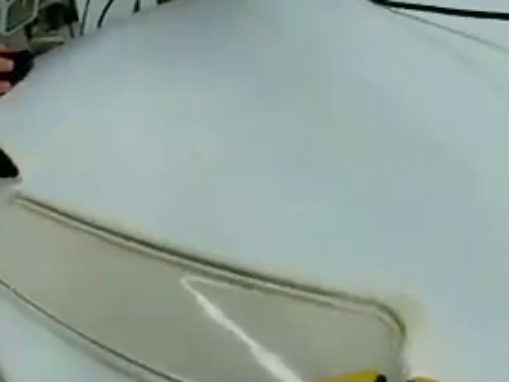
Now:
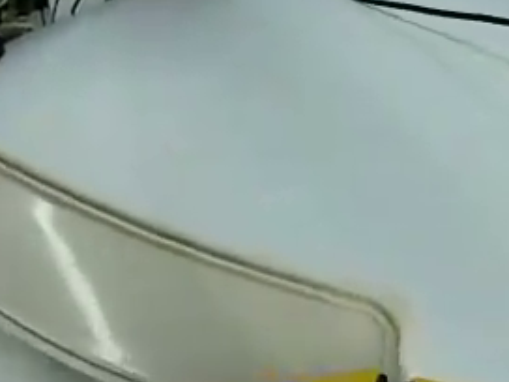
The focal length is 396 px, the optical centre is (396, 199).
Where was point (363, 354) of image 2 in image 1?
[370, 353]
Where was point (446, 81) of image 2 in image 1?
[469, 82]
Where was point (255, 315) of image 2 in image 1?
[270, 315]
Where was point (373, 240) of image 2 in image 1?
[390, 242]
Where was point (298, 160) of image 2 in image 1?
[318, 164]
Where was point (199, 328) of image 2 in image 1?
[216, 328]
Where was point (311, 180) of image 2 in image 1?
[331, 184]
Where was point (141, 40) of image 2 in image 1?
[166, 51]
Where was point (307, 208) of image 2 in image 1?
[326, 211]
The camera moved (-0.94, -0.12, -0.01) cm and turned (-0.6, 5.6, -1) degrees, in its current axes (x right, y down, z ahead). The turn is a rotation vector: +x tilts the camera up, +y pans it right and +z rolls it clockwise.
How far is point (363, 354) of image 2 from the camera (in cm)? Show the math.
Same point in image 1: (370, 353)
Lens distortion: too large to triangulate
Estimated depth ≈ 12.5 cm
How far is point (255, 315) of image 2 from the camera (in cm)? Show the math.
Same point in image 1: (270, 315)
Lens distortion: too large to triangulate
Estimated depth ≈ 13.0 cm
